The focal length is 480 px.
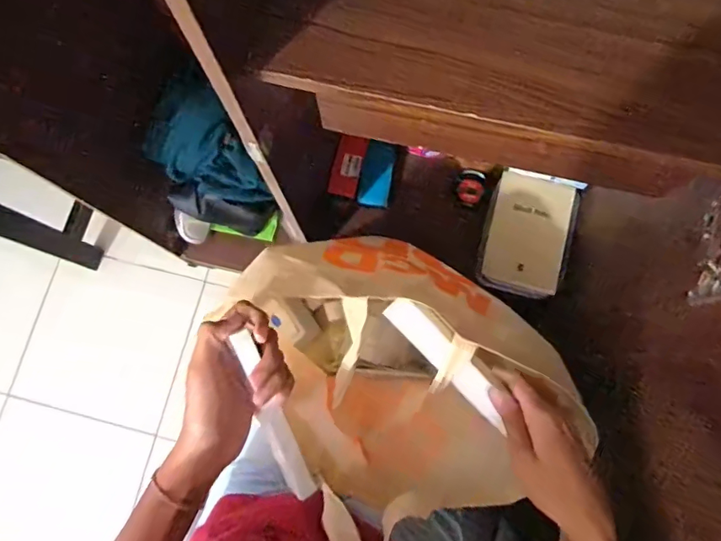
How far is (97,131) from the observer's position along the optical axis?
90.9 cm

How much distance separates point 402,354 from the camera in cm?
63.3

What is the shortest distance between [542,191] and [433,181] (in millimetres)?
168

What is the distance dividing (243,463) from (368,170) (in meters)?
0.464

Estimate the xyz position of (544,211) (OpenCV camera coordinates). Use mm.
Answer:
(262, -85, 688)

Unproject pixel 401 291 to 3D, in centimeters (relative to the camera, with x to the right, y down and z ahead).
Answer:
(4.0, 2.0, 47.4)

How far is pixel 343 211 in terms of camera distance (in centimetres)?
78.1

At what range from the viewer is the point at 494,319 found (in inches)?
19.56

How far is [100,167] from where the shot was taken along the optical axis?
0.946m

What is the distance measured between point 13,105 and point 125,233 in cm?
54.0

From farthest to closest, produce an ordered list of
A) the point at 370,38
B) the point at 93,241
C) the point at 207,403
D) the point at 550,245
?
1. the point at 93,241
2. the point at 550,245
3. the point at 207,403
4. the point at 370,38

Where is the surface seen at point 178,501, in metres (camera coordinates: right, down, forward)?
(-0.145, 0.185, 0.387)

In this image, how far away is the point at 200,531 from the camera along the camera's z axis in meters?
0.543

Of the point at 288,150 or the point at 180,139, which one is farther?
the point at 180,139

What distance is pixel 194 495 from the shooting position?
0.396m

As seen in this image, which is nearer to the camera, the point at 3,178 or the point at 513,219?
the point at 513,219

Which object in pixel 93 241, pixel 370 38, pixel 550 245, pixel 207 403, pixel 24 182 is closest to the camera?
pixel 370 38

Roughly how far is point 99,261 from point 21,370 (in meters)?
0.340

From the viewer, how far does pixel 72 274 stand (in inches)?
49.15

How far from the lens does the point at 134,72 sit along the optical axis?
2.947 feet

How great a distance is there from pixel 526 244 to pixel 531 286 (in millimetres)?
59

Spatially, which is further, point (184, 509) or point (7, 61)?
point (7, 61)

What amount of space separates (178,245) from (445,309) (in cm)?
83.2
